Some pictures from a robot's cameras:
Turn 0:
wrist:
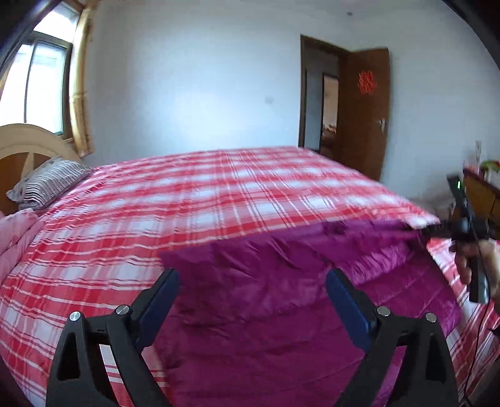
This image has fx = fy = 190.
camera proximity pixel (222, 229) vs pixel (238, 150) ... Pixel (222, 229).
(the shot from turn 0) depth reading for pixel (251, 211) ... 50 centimeters.
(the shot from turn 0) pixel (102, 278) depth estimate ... 27 centimeters.
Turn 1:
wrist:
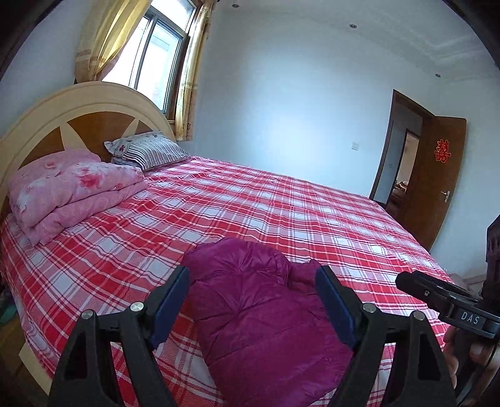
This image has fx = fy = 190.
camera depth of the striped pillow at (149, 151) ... 95 centimeters.
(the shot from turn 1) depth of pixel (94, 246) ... 35 centimeters.
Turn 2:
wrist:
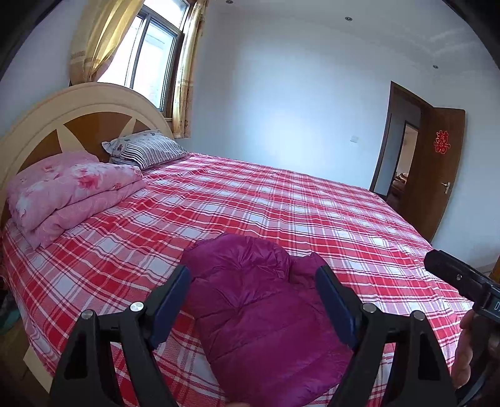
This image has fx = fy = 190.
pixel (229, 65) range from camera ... 183 centimeters.
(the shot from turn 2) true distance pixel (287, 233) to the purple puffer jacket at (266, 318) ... 38 centimeters.
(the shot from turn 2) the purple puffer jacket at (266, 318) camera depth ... 23 centimeters.
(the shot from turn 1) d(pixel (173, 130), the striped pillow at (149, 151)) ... 87 centimeters.
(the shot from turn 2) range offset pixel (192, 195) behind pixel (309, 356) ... 55 centimeters.
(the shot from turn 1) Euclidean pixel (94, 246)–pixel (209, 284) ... 33 centimeters.
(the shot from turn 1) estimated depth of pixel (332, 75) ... 176 centimeters.
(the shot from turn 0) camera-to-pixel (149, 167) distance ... 93 centimeters.
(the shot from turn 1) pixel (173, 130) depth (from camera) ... 166 centimeters.
